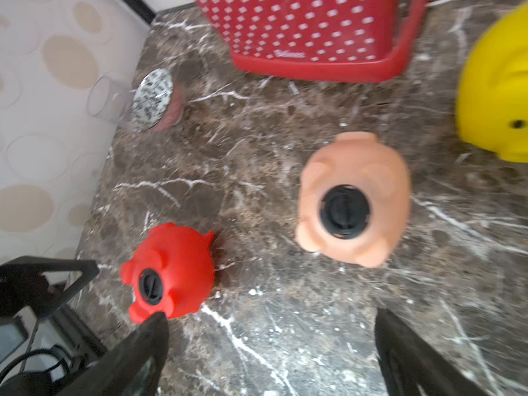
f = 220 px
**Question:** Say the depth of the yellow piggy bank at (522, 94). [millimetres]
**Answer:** Close to 156 mm.

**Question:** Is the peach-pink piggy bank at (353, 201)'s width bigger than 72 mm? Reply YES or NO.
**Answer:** YES.

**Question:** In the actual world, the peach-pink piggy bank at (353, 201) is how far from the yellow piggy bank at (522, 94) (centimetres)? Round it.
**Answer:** I'd say 13 cm.

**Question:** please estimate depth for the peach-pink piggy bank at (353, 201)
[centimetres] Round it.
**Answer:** It's 19 cm away.

